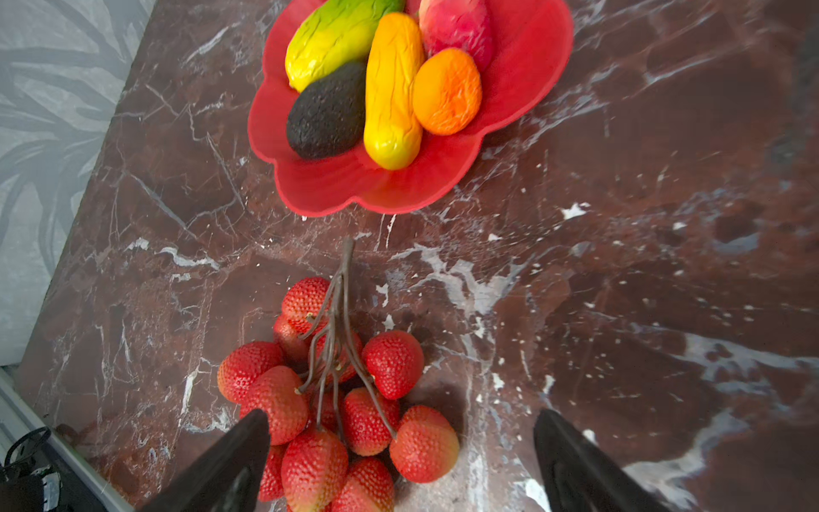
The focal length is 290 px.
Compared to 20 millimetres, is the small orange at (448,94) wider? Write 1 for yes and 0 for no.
1
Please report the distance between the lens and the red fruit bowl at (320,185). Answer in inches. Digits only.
9.1
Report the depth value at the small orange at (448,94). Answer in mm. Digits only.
190
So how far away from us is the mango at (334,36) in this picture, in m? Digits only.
0.239
